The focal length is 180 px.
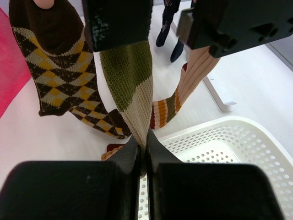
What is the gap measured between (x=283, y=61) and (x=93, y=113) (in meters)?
0.617

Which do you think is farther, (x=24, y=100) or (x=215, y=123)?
(x=24, y=100)

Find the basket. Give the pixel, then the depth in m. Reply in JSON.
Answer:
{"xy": [229, 137], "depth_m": 0.367}

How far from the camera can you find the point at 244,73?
0.511 m

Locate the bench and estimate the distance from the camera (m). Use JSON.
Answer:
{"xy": [55, 142], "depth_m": 0.351}

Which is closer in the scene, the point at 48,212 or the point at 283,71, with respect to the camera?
the point at 48,212

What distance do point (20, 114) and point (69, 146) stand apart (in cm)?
13.0

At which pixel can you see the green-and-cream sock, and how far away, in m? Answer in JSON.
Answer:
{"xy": [130, 77], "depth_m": 0.094}

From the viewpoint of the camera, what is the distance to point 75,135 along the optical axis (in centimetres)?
36.2

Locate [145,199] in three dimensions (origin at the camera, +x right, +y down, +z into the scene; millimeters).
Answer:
(0, 30, 60)

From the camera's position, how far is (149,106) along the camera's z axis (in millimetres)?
109

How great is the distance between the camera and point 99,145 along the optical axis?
35.9cm

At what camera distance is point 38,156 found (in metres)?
0.335

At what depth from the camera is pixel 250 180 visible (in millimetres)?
32

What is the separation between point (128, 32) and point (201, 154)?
0.347 metres

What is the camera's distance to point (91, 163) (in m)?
0.035

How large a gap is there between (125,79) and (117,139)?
0.293 m

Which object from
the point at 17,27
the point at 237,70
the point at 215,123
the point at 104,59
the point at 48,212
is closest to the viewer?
the point at 48,212

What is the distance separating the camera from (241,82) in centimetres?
49.2

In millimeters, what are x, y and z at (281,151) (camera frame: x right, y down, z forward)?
(228, 68, 301)
